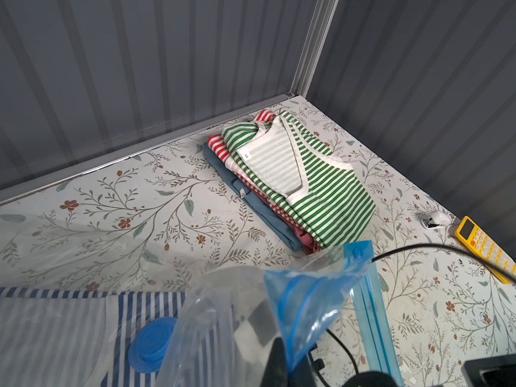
[request] When the round blue cap at (147, 346) is pulled away from the yellow calculator, which side of the round blue cap at (147, 346) goes first, right or left? Answer in JSON.
[reply] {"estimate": "left"}
[request] If your gaze crosses the photo side to side and lands on the yellow calculator later than the round blue cap at (147, 346), which edge is it heading toward, right or left? Answer in JSON.
[reply] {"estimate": "right"}
[request] If someone said the round blue cap at (147, 346) is nearer the camera than the yellow calculator, would they be wrong or right? Answer in JSON.
[reply] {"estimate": "right"}
[request] After applying np.flipud to the image, which would appear lower, the yellow calculator or the round blue cap at (147, 346)? Answer in JSON.
[reply] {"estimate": "the yellow calculator"}
[request] If a radar at the camera scanned the scene, which of the round blue cap at (147, 346) or the yellow calculator would give the longer echo delay? Answer in JSON.
[reply] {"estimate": "the yellow calculator"}
